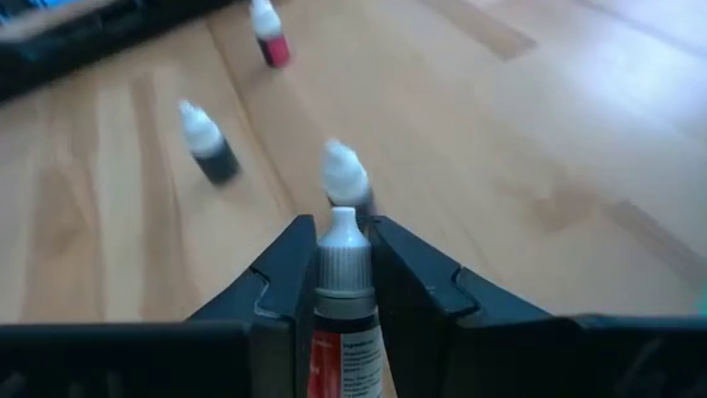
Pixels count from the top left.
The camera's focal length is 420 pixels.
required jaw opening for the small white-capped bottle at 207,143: 1.8 centimeters
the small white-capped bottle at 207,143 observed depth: 20.3 centimeters
